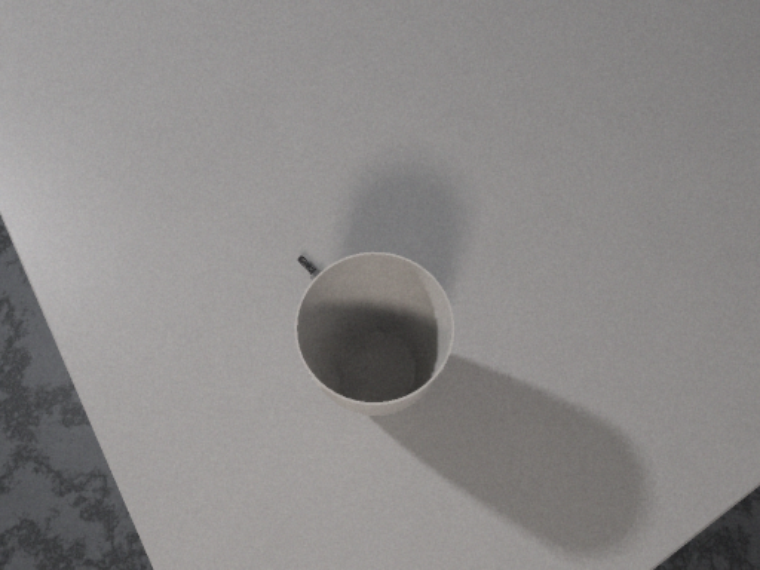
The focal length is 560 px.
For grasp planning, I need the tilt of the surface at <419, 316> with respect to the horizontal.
82°
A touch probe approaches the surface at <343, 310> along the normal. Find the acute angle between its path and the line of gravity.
81°
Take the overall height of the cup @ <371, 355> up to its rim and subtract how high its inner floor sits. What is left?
0.108 m
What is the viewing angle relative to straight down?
21°
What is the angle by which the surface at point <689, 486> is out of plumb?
90°
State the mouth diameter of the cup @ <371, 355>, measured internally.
0.084 m
